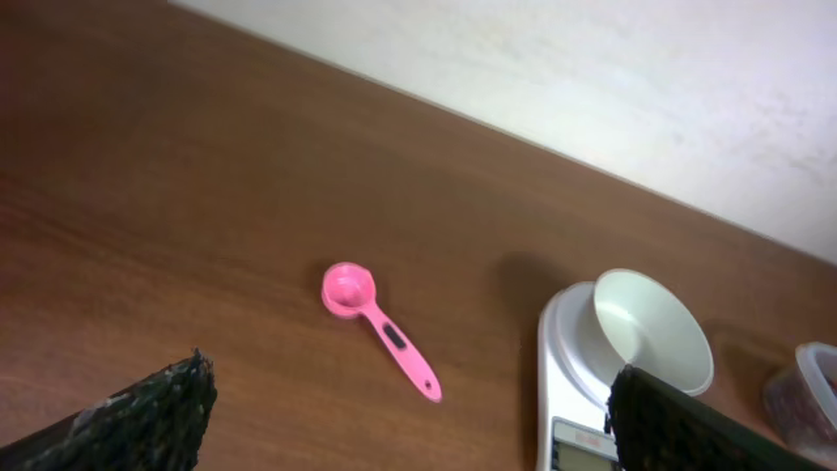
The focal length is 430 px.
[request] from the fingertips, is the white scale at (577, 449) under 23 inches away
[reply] Yes.
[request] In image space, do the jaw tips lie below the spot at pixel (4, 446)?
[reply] No.
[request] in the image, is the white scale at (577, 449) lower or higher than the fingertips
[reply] In the image, the white scale at (577, 449) appears lower than the fingertips.
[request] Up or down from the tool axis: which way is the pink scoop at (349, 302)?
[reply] Go down.
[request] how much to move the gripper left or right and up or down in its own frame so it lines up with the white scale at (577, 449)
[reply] You'd move 5.2 inches right and 9.4 inches down.
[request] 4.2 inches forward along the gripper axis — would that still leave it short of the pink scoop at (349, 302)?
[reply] Yes.
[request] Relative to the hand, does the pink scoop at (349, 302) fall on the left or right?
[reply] Going by the photo, left.
